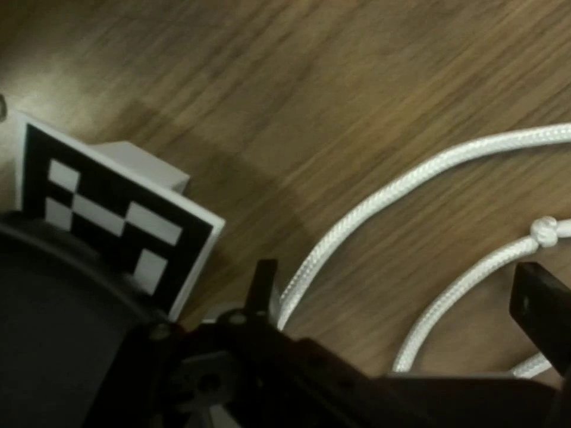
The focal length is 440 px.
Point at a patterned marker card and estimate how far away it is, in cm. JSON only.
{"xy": [150, 230], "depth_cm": 14.3}
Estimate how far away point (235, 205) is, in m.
0.164
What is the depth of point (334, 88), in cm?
15.1
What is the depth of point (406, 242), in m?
0.166
